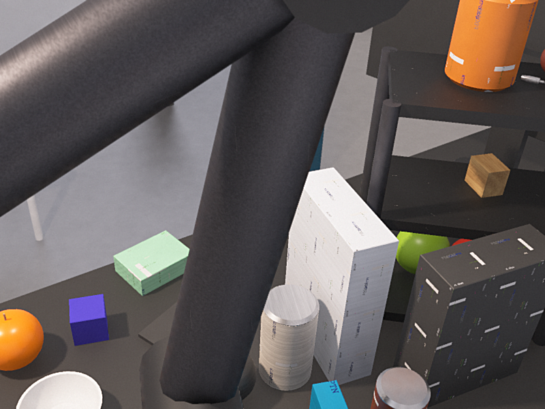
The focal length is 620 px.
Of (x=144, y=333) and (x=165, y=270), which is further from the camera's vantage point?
(x=165, y=270)

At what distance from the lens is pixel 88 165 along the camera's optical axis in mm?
2809

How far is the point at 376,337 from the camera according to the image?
0.738 metres

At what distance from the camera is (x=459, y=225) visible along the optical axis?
759mm

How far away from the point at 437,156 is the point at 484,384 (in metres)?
0.566

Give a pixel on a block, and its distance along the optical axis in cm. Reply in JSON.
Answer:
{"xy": [88, 320], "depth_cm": 77.8}

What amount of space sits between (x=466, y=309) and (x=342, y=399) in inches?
6.39

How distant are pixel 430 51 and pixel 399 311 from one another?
1.593 ft

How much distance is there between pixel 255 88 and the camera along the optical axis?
35.0 cm

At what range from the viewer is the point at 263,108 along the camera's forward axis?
1.161 ft

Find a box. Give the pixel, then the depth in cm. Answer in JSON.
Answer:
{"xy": [473, 311], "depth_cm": 66.4}

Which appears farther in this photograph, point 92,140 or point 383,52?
point 383,52

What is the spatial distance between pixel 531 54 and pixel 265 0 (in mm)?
769

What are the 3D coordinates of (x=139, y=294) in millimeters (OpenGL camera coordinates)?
(-190, -128, -880)

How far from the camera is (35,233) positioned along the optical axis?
7.682ft

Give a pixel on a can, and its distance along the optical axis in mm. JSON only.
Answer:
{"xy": [288, 337], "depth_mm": 695}

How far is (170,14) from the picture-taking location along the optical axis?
0.954 feet

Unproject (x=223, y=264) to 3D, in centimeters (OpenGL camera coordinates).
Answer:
(-3.3, -4.0, -41.4)

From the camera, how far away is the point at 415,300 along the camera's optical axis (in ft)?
2.273

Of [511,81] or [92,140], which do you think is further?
[511,81]
